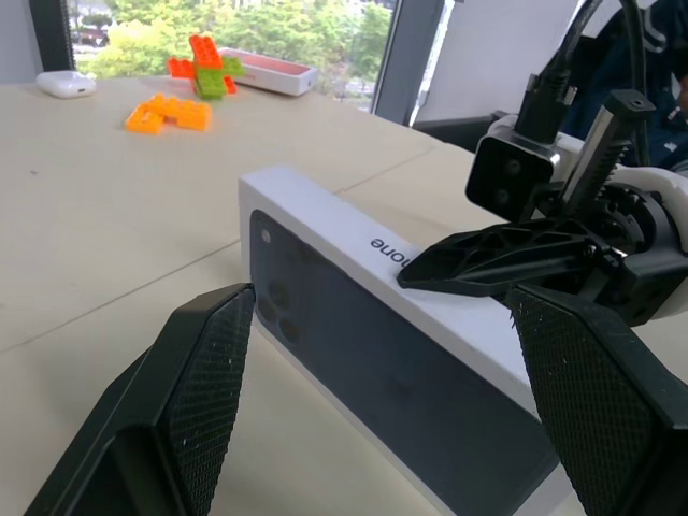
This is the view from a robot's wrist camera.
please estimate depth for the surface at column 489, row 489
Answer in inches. 5.8 inches
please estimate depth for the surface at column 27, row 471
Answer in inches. 6.6 inches
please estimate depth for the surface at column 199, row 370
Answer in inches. 2.7 inches
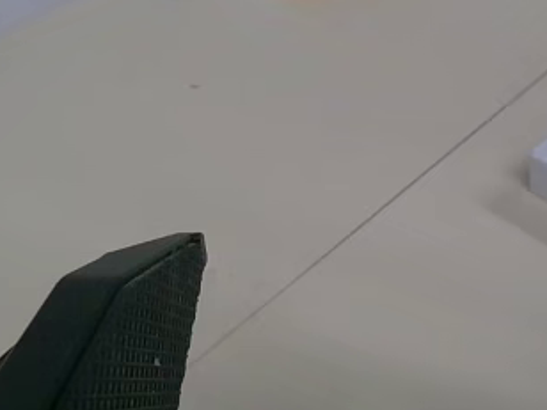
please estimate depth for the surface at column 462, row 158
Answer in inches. 12.5 inches
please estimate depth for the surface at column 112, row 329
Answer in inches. 2.9 inches
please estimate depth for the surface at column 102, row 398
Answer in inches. 2.8 inches
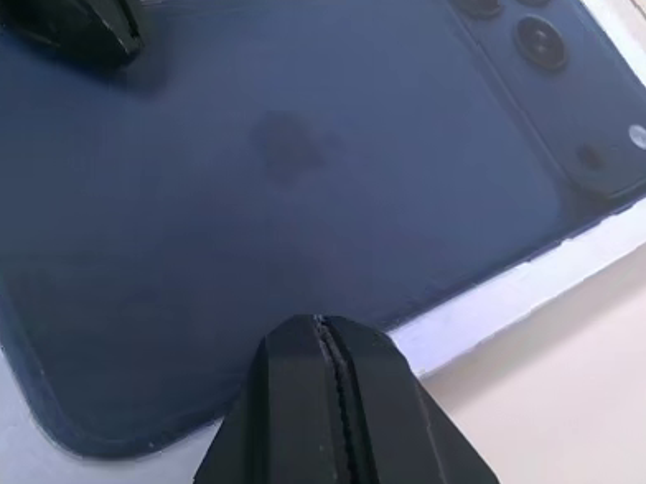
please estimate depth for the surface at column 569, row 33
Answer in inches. 6.4 inches
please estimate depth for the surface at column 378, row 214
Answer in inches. 4.6 inches
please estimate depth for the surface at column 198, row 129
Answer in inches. 4.3 inches
